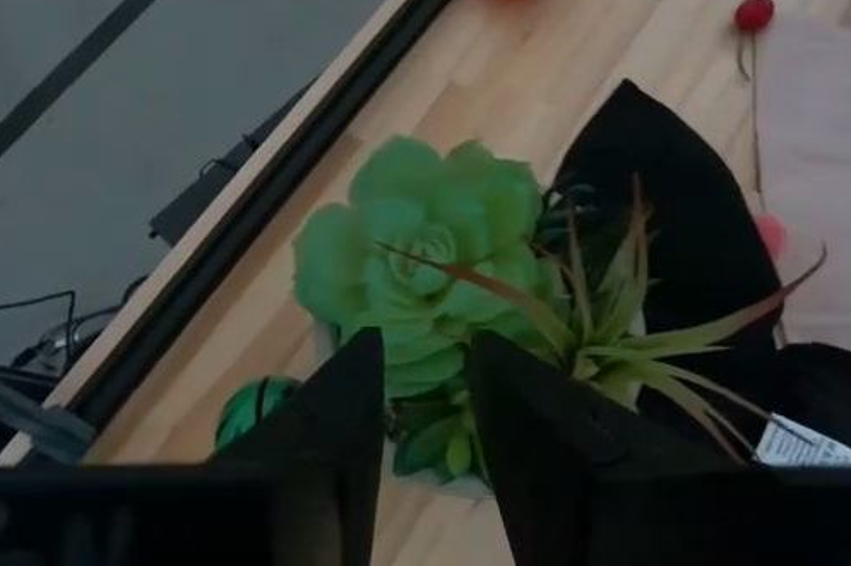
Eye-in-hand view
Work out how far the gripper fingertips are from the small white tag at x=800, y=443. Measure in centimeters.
About 25.7 centimetres from the small white tag at x=800, y=443.
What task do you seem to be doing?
Possibly reaching for a potted plant
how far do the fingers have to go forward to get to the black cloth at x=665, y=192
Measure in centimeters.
Approx. 24.2 centimetres.
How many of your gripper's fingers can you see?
Two of my gripper's fingers are visible.
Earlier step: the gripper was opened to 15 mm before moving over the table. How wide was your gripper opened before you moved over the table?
It was opened to 15 mm.
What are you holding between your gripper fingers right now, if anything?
Nothing clearly held
